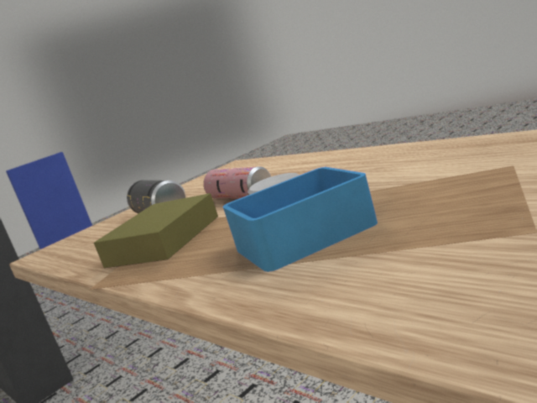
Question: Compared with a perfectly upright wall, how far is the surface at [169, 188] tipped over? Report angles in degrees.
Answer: 0°.

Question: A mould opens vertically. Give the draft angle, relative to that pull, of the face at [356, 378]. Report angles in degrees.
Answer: 0°.

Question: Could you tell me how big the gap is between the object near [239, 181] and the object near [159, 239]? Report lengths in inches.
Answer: 2.1 in.

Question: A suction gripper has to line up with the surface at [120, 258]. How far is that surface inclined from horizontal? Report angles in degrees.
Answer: 90°.

